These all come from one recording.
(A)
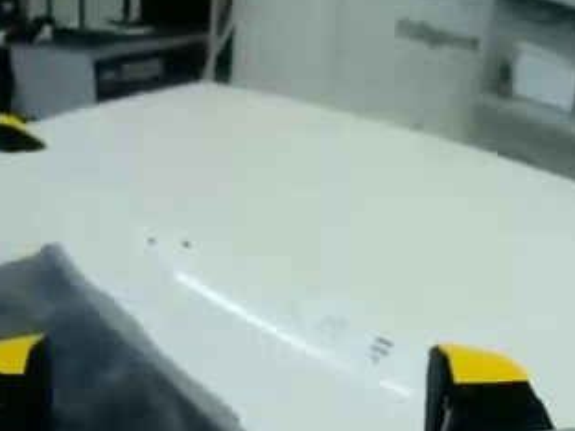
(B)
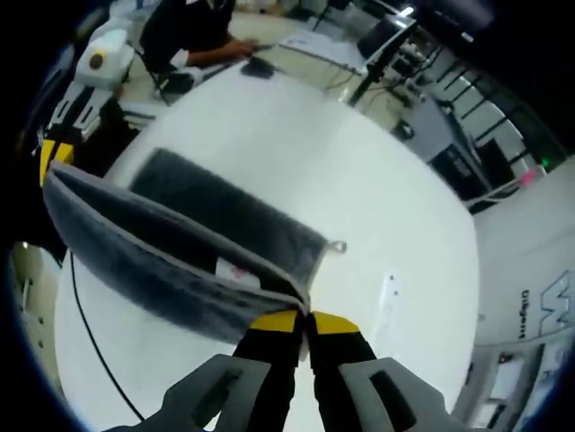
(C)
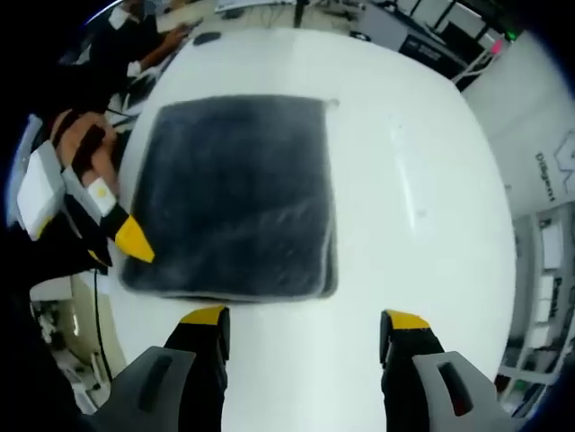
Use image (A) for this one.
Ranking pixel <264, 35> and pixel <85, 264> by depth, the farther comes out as pixel <264, 35>.
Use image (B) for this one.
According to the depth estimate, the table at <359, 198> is 37 centimeters from the camera.
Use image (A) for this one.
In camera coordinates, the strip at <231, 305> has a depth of 30 centimeters.
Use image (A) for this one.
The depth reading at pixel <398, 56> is 223 centimeters.
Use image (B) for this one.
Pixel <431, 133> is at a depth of 165 centimeters.
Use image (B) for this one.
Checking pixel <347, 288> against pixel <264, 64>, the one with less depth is pixel <347, 288>.
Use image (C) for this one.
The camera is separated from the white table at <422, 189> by 31 centimeters.
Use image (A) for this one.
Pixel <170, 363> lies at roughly 18 centimeters from the camera.
